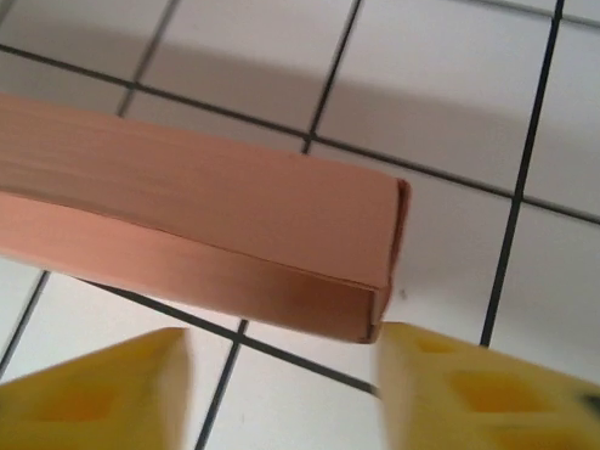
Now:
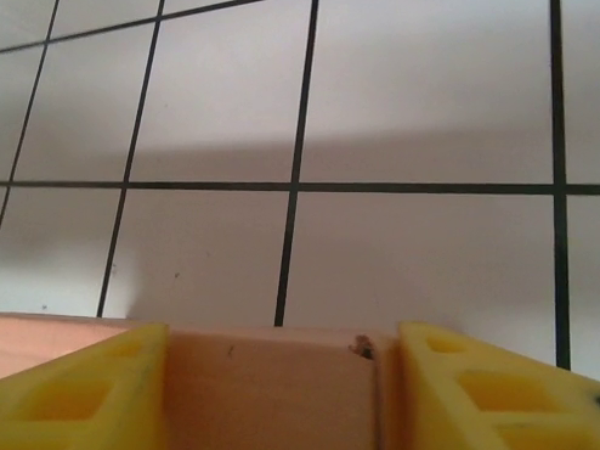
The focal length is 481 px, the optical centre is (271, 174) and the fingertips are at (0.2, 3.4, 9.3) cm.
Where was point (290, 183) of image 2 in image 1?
[307, 131]
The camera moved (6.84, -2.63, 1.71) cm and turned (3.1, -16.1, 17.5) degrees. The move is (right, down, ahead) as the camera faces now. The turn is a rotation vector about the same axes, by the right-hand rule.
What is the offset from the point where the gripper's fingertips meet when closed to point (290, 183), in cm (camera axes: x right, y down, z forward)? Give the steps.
Match in image 1: (307, 131)
Lens distortion: small
With the camera's turn undone = (307, 131) rotated by (-3.1, 16.1, -17.5) degrees = (435, 124)
Shift in x = 435 - 290 = 145 px
Pixels from centre = 435 - 271 = 164 px
Depth = (focal length * move right - pixels from centre * move ahead) / shift = (481 * 6.84 - 164 * 1.71) / 145 = (3290.04 - 280.44) / 145 = 3009.6 / 145 = 20.8 cm
Right of the camera = (x - centre x) * depth / focal length = (290 - 271) * 20.8 / 481 = 0.8 cm
Down from the camera = (y - centre y) * depth / focal length = (183 - 174) * 20.8 / 481 = 0.4 cm
From the fingertips = (right, down, depth) - fingertips = (0.8, 0.4, 20.8) - (0.2, 3.4, 9.3) = (0.6, -3.0, 11.5) cm
Between the fingers? no
